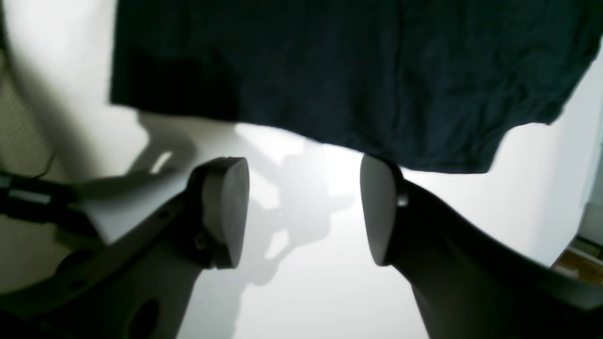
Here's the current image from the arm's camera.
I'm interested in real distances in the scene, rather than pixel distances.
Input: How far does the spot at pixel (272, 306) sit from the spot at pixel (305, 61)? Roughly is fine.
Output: That's roughly 16 centimetres.
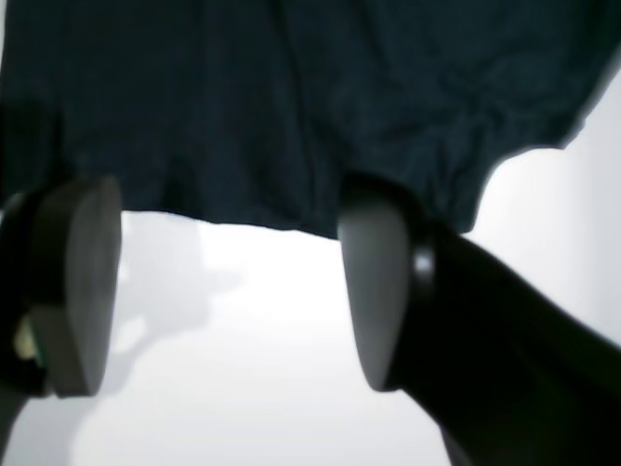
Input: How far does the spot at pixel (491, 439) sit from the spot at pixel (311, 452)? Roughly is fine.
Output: That's roughly 27 centimetres.
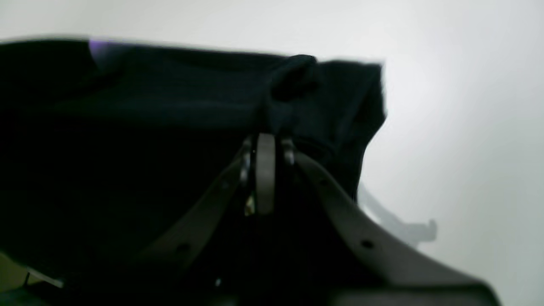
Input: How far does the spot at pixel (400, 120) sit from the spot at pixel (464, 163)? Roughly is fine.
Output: That's roughly 6 centimetres.
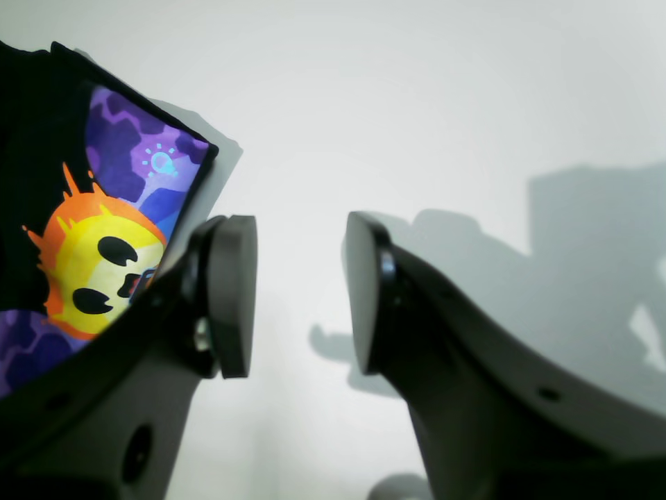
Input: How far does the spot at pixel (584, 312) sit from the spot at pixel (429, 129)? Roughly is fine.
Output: That's roughly 11 centimetres.
